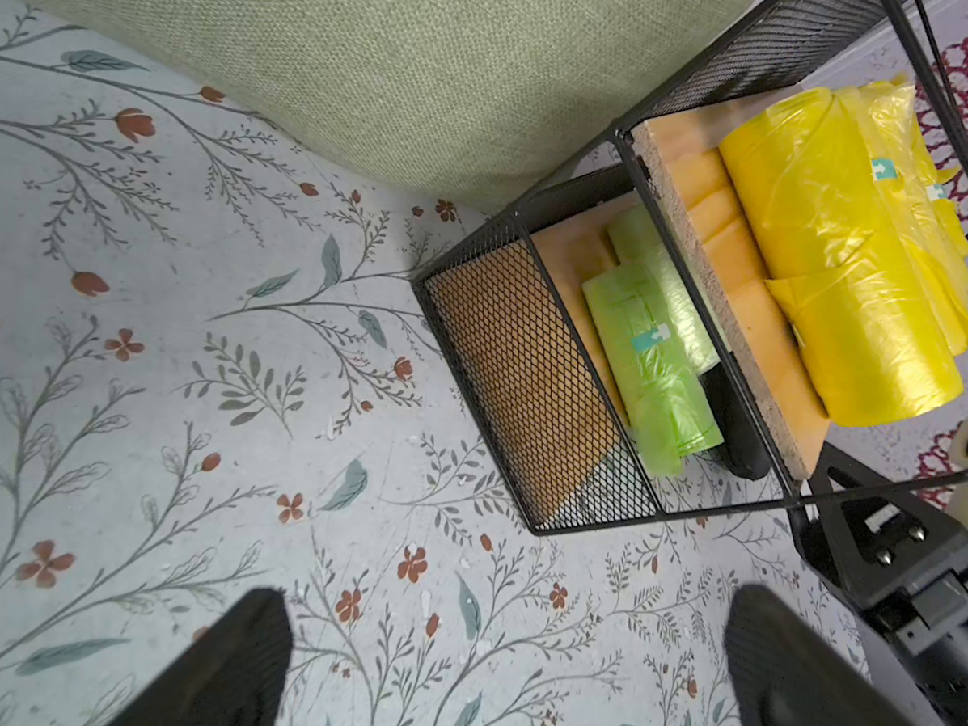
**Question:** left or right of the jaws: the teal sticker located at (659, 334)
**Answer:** That's right.

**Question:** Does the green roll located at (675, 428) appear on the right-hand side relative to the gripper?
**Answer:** Yes.

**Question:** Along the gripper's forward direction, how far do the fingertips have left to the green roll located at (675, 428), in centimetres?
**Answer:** 12.8 centimetres from the fingertips.

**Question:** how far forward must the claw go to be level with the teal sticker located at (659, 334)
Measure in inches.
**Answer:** 6.0 inches more.

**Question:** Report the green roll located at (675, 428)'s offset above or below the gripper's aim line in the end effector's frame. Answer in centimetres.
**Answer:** It's 6.4 centimetres down.

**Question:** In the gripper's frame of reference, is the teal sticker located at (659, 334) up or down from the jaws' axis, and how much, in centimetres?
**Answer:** The gripper should go 3.2 centimetres down.

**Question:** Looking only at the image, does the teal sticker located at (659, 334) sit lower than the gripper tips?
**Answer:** No.

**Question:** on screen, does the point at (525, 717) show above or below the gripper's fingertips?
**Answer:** The point at (525, 717) appears below the gripper's fingertips in the image.

